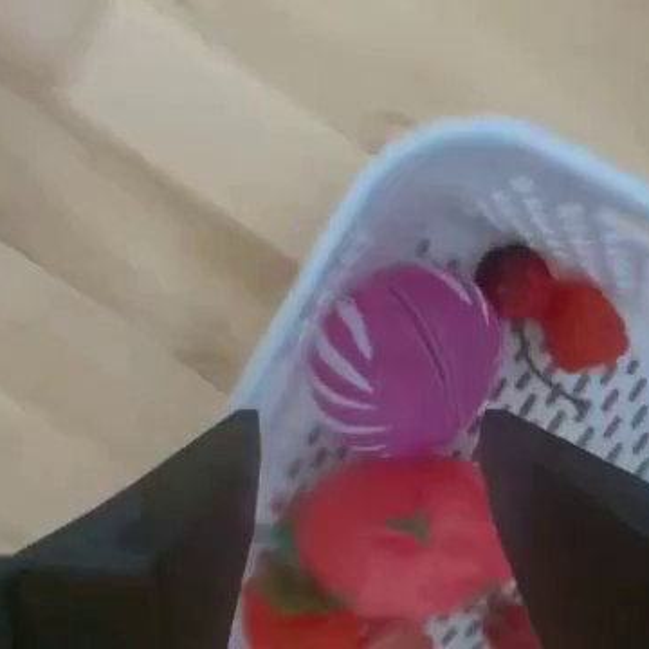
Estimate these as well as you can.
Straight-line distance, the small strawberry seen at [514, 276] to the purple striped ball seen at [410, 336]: 0.047 m.
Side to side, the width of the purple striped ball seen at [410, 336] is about 0.050 m.
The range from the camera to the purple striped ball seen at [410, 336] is 0.148 m.
